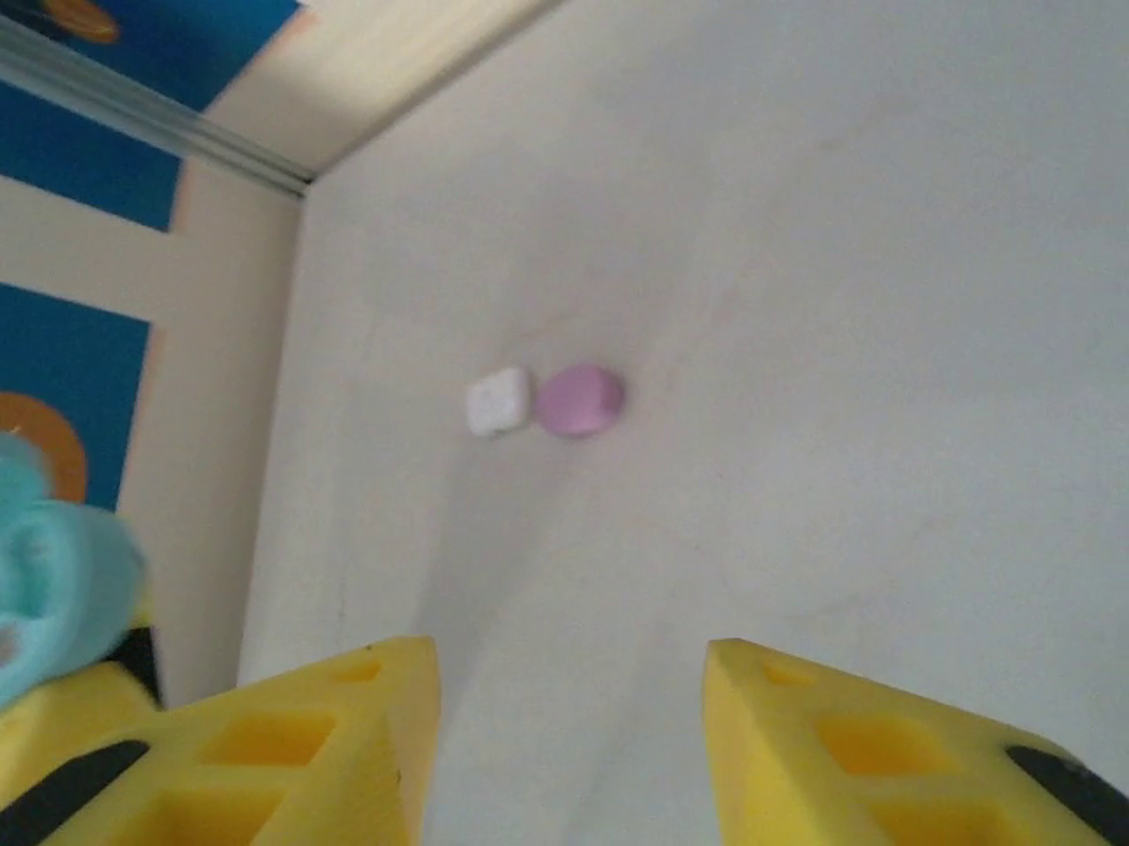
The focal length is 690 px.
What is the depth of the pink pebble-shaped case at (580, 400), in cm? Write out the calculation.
Actual size ≈ 4.5 cm
Edges: (580, 365), (580, 436)
Size in the image = 436 − 365 = 71 px
Depth = focal length × actual size ÷ size in the image = 690 × 4.5 ÷ 71 = 43.7 cm
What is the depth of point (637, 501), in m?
0.42
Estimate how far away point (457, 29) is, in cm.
65.3
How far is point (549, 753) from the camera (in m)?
0.43
